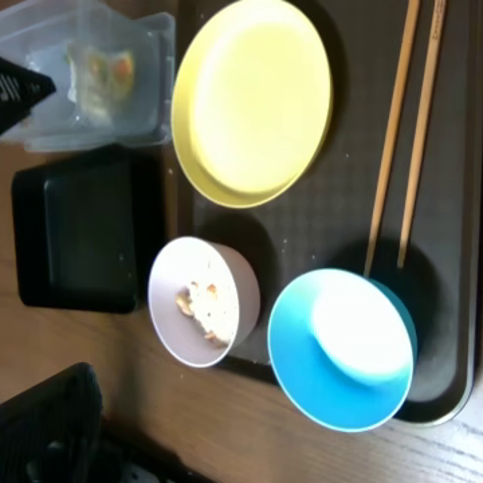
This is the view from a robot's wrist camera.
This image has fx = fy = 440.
<question>For the chopstick near (x=408, y=34), the stationary target, which direction must the black tray near (x=301, y=234) be moved horizontally in the image?</question>
<answer>right</answer>
<question>As the frame is displayed, does the chopstick near (x=408, y=34) sit down or up from the black tray near (x=301, y=234)?</question>
<answer>up</answer>
<question>Looking at this image, if the gripper moves 70 centimeters forward, will the fingertips stop short of the black tray near (x=301, y=234)?</question>
<answer>No.</answer>
